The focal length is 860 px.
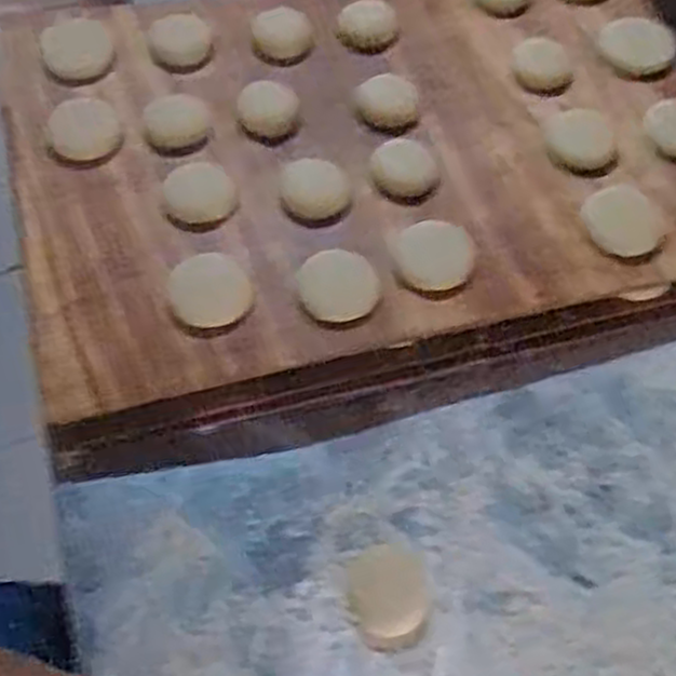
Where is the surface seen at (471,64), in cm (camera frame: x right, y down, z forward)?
(12.5, -25.7, 79.4)

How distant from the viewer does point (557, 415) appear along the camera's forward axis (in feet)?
2.118

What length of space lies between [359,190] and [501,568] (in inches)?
12.89

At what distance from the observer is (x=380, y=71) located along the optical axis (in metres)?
0.798

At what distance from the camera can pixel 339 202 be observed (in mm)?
715

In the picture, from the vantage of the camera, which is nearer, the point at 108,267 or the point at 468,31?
the point at 108,267

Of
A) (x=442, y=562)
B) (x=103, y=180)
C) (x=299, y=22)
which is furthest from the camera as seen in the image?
(x=299, y=22)

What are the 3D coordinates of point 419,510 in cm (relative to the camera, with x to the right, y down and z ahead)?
(6.0, 12.5, 62.0)

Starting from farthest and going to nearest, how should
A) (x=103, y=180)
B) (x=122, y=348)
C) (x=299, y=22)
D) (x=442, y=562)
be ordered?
(x=299, y=22), (x=103, y=180), (x=122, y=348), (x=442, y=562)

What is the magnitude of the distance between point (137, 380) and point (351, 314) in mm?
167

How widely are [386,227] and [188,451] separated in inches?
9.27

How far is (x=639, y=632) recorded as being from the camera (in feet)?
1.850

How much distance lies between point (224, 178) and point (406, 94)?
0.597ft

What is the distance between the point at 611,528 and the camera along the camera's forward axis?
1.984 feet

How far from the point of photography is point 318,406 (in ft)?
2.195

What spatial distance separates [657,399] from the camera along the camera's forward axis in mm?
651

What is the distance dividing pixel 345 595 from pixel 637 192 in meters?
0.406

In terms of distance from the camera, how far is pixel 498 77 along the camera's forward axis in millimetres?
785

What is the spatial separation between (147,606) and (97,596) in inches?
1.38

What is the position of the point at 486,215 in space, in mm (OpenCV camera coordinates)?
(123, -102, 701)

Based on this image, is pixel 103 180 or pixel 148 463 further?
pixel 103 180

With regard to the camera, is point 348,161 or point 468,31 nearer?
point 348,161

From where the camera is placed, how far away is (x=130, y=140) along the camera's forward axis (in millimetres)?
773
